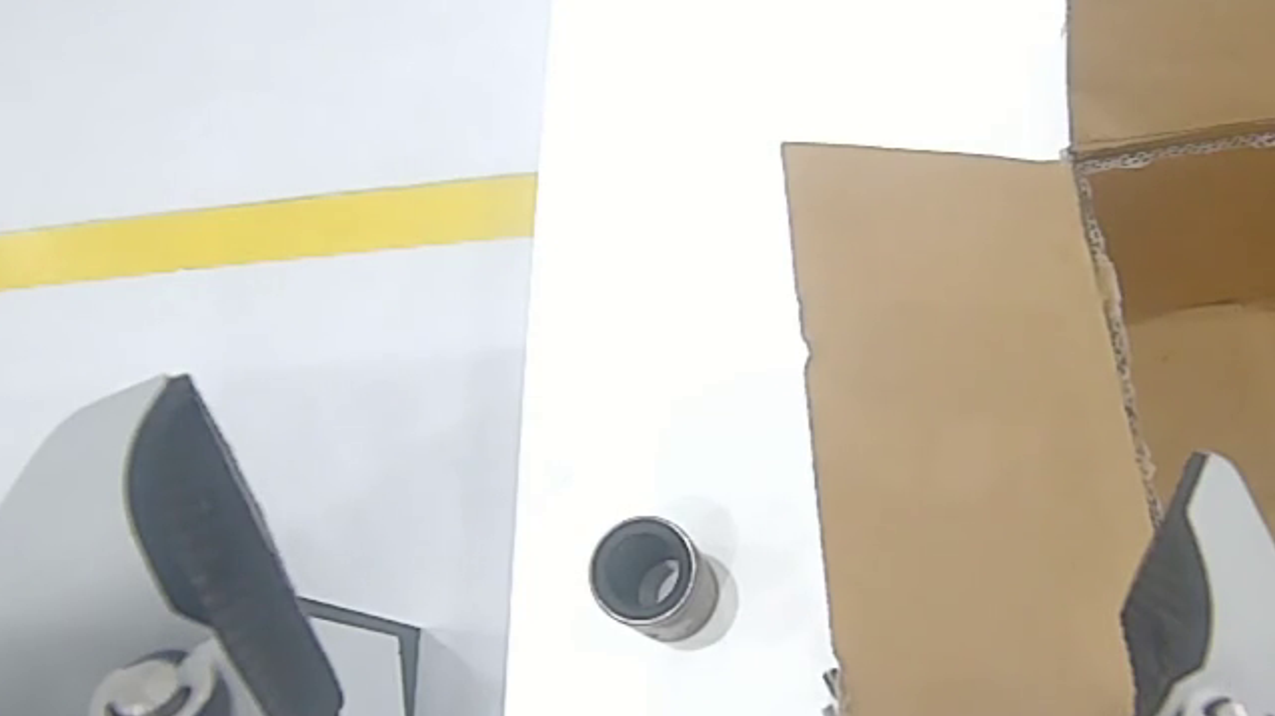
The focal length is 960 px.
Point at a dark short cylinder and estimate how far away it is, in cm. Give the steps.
Pixel: (651, 579)
Edges: (614, 621), (693, 542)
Size in the image = √((693 − 614)² + (621 − 542)²) = 112 px
True size ≈ 5.1 cm
Distance = focal length × true size / size in the image = 960 × 5.1 / 112 = 43.7 cm
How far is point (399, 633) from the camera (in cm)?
109.1
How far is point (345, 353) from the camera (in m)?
1.27
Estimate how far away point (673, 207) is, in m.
0.59
